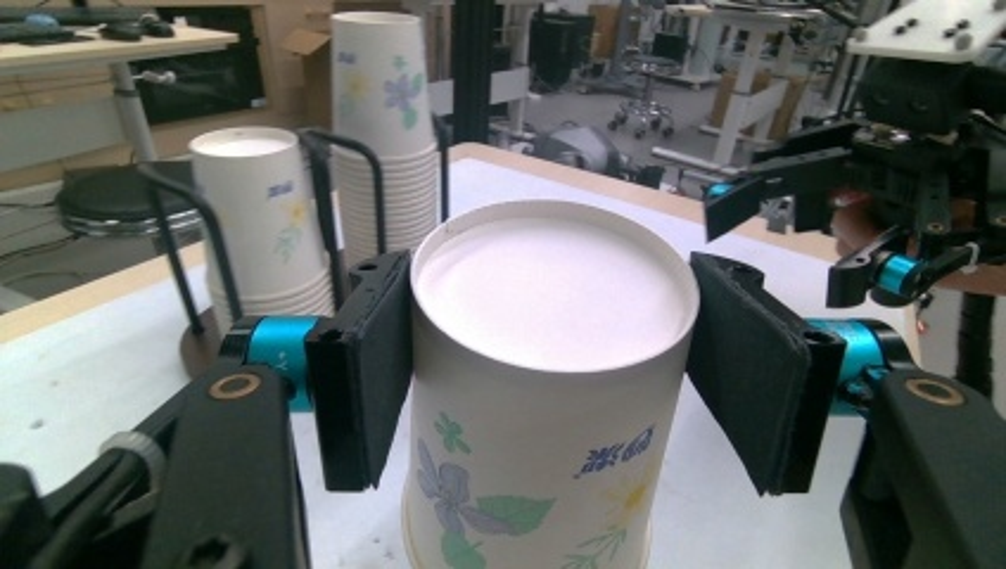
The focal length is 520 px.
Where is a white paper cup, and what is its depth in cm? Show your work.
Pixel: (250, 164)
Edges: (235, 128), (294, 286)
Size in pixels = √((294 − 235)² + (286 − 128)²) = 169 px
Physical size ≈ 9.3 cm
Depth = focal length × physical size ÷ size in pixels = 520 × 9.3 ÷ 169 = 28.6 cm
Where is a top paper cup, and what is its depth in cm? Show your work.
Pixel: (378, 50)
Edges: (333, 84), (425, 84)
Size in pixels = 425 − 333 = 92 px
Physical size ≈ 5.7 cm
Depth = focal length × physical size ÷ size in pixels = 520 × 5.7 ÷ 92 = 32.2 cm
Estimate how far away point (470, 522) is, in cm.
9.3
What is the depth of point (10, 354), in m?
0.32
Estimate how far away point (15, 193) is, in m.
1.87
